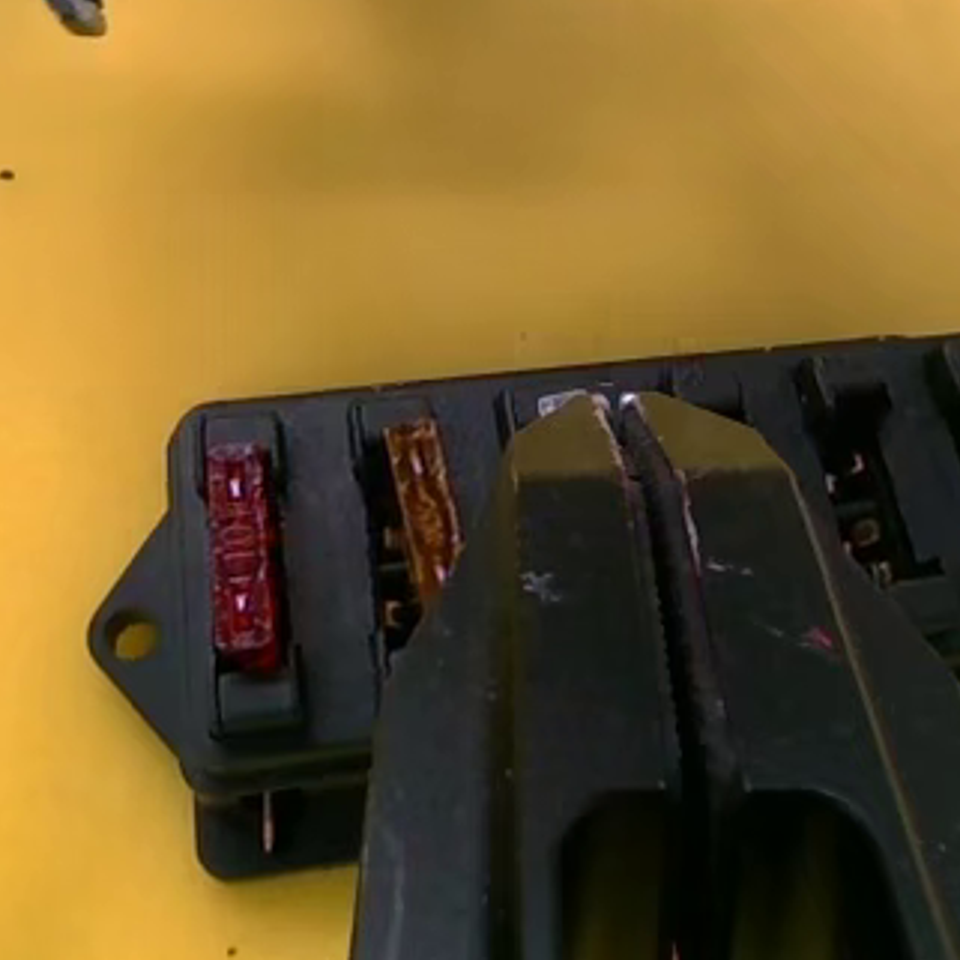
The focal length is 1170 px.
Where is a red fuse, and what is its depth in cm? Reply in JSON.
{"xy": [246, 539], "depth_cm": 10.7}
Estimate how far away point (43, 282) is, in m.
0.14
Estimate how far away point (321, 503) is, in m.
0.11
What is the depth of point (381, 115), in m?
0.15
